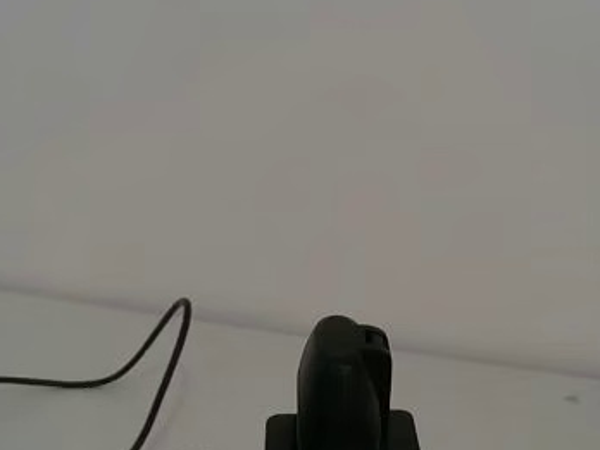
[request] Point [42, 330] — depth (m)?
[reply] 0.493 metres
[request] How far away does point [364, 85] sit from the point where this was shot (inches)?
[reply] 17.6 inches
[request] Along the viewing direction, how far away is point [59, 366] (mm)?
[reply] 451 millimetres
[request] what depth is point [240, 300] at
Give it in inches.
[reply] 21.0 inches
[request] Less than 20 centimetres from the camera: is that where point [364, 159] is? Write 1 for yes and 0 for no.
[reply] 0
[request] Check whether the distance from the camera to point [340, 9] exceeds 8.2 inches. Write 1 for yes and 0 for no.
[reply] 1
